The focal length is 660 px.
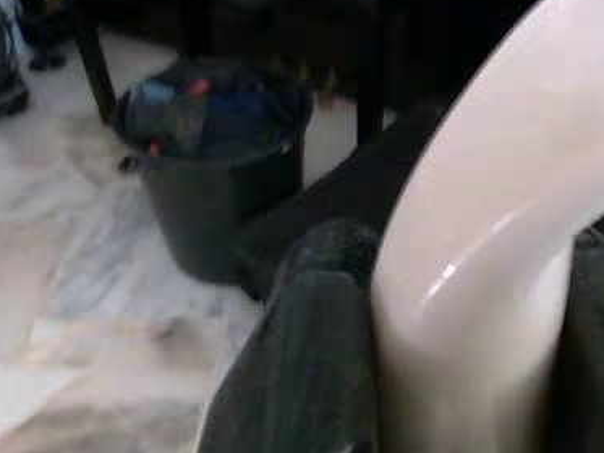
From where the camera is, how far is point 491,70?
0.213 feet

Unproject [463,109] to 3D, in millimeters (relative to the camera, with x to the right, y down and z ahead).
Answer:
(16, -12, 63)

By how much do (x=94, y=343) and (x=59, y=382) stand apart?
0.075 m

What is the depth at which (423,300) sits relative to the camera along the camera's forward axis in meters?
0.060

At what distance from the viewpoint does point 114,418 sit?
0.926 meters

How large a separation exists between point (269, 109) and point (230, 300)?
0.309 meters

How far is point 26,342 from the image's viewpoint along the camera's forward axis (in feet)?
3.381

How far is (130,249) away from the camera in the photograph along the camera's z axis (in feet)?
3.817

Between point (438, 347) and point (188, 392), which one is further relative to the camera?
point (188, 392)

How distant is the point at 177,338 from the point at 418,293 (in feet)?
3.231

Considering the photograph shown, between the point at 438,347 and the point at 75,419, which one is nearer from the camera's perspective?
the point at 438,347

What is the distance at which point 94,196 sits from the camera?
50.15 inches

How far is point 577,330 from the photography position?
0.064 m

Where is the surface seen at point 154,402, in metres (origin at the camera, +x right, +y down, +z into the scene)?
(-0.202, 0.246, 0.938)

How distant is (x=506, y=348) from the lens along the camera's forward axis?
0.060 m

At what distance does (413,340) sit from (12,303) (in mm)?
1134

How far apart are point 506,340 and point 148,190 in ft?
3.177

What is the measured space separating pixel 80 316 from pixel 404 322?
41.91 inches

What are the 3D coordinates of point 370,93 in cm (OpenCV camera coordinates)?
(10.8, -20.3, 98.3)

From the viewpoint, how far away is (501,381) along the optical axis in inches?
2.43
